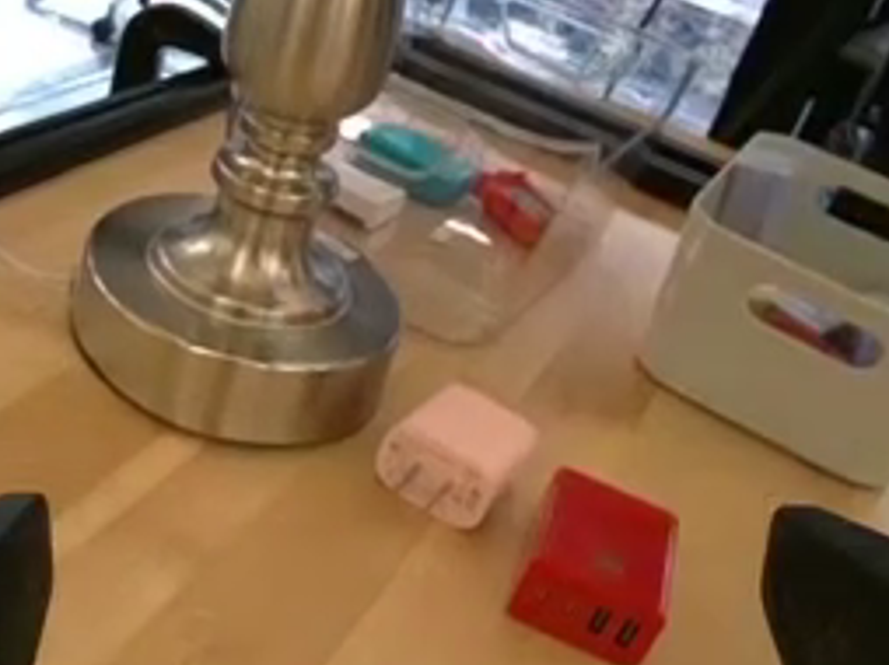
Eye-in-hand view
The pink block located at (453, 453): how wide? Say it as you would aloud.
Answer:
five centimetres
